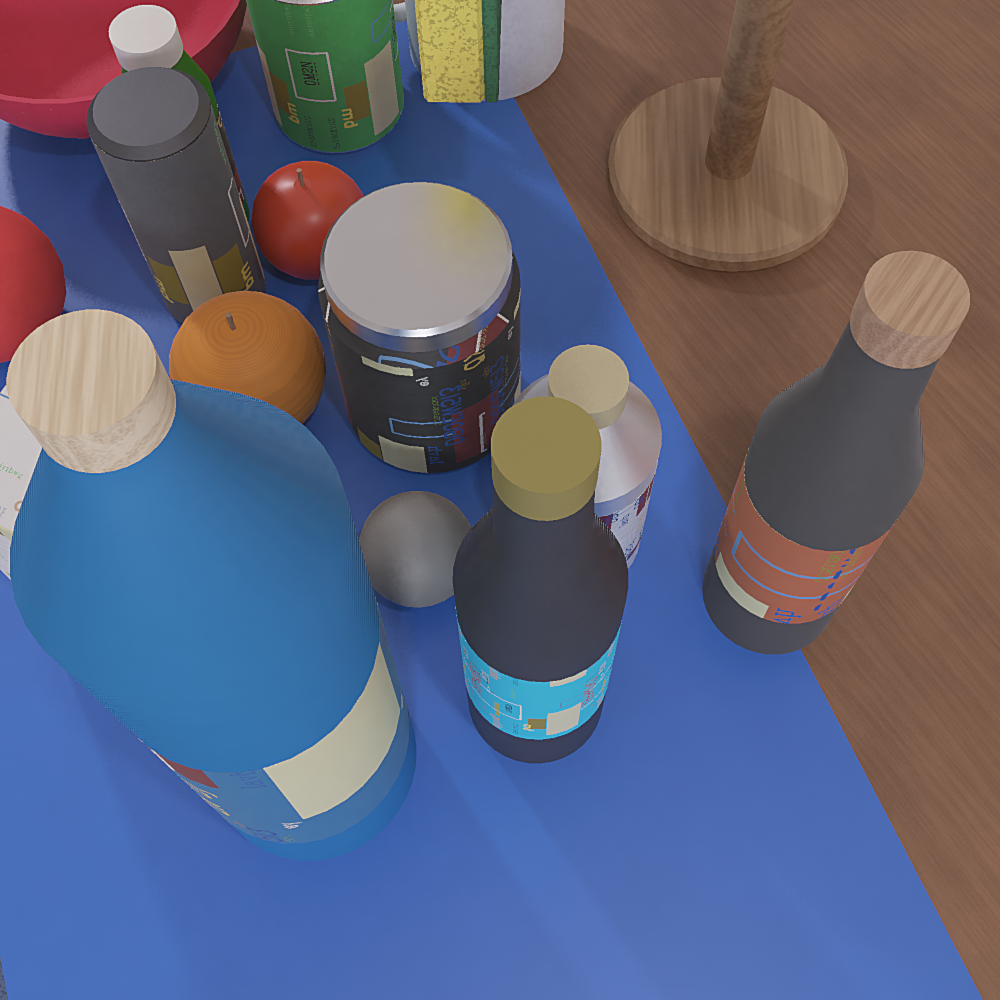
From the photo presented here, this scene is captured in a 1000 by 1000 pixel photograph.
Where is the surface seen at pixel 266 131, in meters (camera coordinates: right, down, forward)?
(-0.132, -0.209, 0.680)

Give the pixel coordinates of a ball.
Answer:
(413, 547)

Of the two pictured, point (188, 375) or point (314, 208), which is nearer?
point (188, 375)

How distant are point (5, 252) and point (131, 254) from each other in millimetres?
89

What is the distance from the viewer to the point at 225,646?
288 millimetres

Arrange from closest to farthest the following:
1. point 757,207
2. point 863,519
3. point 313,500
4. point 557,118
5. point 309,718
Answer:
point 313,500
point 309,718
point 863,519
point 757,207
point 557,118

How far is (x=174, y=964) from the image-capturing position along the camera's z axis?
484 millimetres

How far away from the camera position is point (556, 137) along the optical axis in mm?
676

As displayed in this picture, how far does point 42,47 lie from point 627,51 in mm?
343

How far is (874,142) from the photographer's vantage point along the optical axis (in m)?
0.671

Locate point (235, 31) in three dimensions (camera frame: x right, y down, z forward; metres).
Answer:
(-0.141, -0.250, 0.640)

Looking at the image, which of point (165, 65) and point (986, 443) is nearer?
point (165, 65)

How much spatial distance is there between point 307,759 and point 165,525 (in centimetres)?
13.2

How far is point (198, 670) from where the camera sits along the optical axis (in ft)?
0.950

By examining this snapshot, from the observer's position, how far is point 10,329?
571 millimetres

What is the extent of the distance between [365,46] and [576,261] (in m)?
0.153

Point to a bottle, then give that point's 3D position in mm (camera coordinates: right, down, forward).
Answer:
[207,588], at (-68, 21, 278)

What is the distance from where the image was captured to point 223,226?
55.7 centimetres

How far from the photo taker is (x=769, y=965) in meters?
0.481
